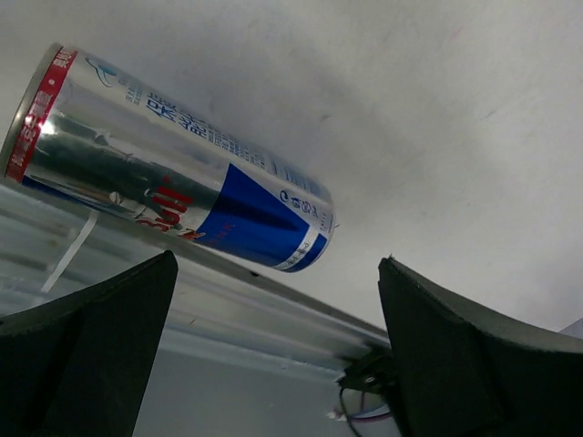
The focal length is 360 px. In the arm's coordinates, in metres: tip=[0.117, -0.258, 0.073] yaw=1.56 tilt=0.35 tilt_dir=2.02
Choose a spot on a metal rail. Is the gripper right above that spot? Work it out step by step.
Metal rail: pixel (228, 309)
Spot straight below the gripper: (261, 225)
Error right in the picture: about -0.022 m
Error up in the picture: about -0.115 m
Picture right, in the arm's axes = (cos(yaw), sin(yaw)) = (cos(1.56), sin(1.56)) = (0.011, 1.000)
Picture up, in the arm's axes = (-sin(yaw), cos(yaw)) = (-1.000, 0.011)
Move = error right * picture right + error up * picture up = -0.022 * (0.011, 1.000) + (-0.115) * (-1.000, 0.011) = (0.115, -0.023) m
Target = tip + move = (0.117, -0.258) + (0.115, -0.023) = (0.232, -0.281) m
Distance to move = sqrt(0.115^2 + (-0.023)^2) = 0.117 m
Lined up (within 0.02 m)? 0.117 >= 0.02, so no
